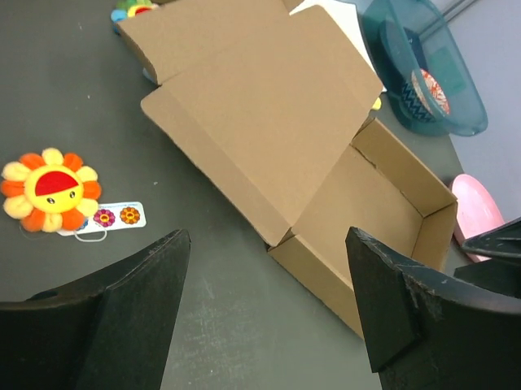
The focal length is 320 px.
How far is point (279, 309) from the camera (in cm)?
34.3
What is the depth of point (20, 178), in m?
0.238
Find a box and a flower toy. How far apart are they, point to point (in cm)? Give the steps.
Box: at (269, 106), depth ≈ 33.7 cm
Flower toy: at (50, 189), depth ≈ 24.5 cm
Gap in the image plane ≈ 19.4 cm
Depth gap = 33.7 − 24.5 = 9.2 cm
Distance = √(gap in the image plane² + depth gap²) = √(19.4² + 9.2²) = 21.5 cm
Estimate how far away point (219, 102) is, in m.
0.299
